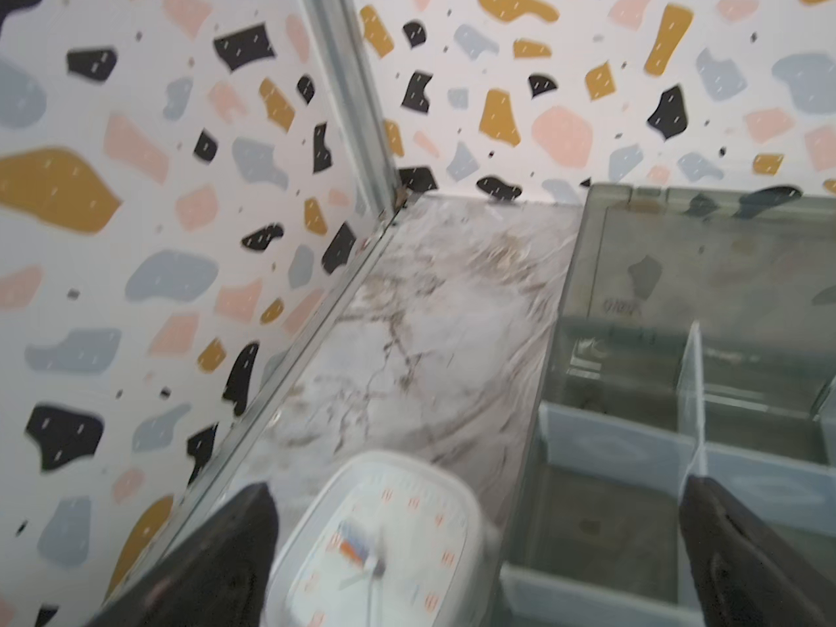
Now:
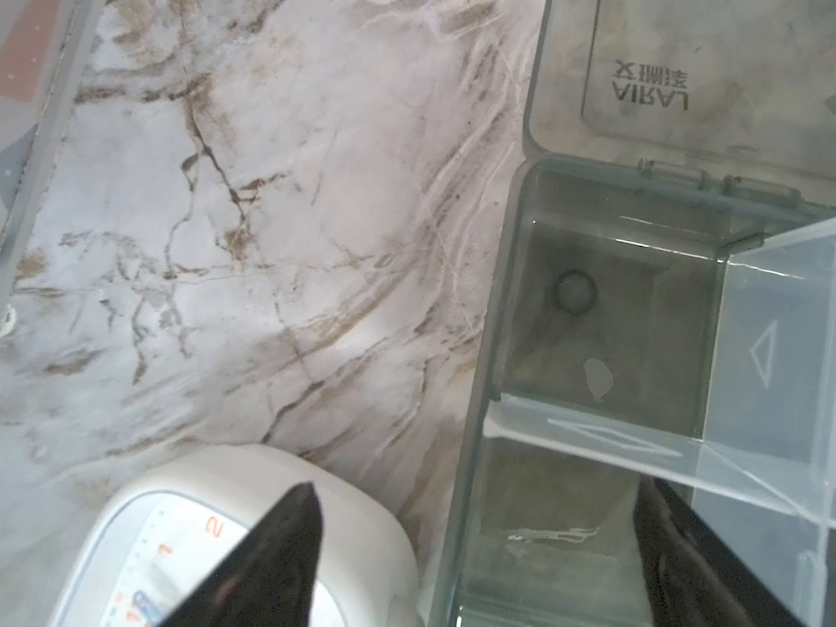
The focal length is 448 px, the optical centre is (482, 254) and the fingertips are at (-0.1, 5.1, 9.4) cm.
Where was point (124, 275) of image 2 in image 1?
[342, 396]
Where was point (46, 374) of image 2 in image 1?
[287, 446]
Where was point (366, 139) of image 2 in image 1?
[479, 337]
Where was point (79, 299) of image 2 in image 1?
[316, 407]
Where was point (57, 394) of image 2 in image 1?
[290, 457]
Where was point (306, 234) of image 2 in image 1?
[443, 379]
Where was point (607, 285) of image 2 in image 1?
[613, 406]
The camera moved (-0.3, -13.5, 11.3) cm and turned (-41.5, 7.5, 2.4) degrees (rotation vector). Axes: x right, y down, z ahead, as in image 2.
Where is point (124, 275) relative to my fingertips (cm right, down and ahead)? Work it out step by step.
In image 1: (342, 396)
Lens distortion: small, but non-square pixels can throw off triangulation
Estimated depth ≈ 16.9 cm
Right of the camera = (x − centre x) × depth ÷ focal length = (124 − 482) × 16.9 ÷ 448 = -13.5 cm
Down from the camera = (y − centre y) × depth ÷ focal length = (275 − 254) × 16.9 ÷ 448 = 0.8 cm
Offset = (right, down, depth) − fingertips = (-13.5, 0.8, 16.9) − (-0.1, 5.1, 9.4) = (-13.4, -4.3, 7.5) cm
Would the fingertips close on that exact spot? no
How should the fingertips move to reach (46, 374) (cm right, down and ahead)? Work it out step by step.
In image 1: (287, 446)
Lens distortion: small
Without the rotation = (287, 446) rotated by (41.5, -7.5, -2.4) degrees = (222, 116)
Shift in y = 116 − 374 = -258 px
Pixels from centre = 116 − 254 = -138 px
Depth = (focal length × move down − pixels from centre × move ahead) ÷ shift = (448 × (-13.5) − (-138) × 11.3) ÷ (-258) = (-6048 − (-1559.4)) ÷ (-258) = -4488.6 ÷ (-258) = 17.4 cm
Right of the camera ≈ -17.1 cm
Down from the camera ≈ 4.3 cm
Offset = (right, down, depth) − fingertips = (-17.1, 4.3, 17.4) − (-0.1, 5.1, 9.4) = (-17.0, -0.8, 8.0) cm
Would the fingertips close on that exact spot? no
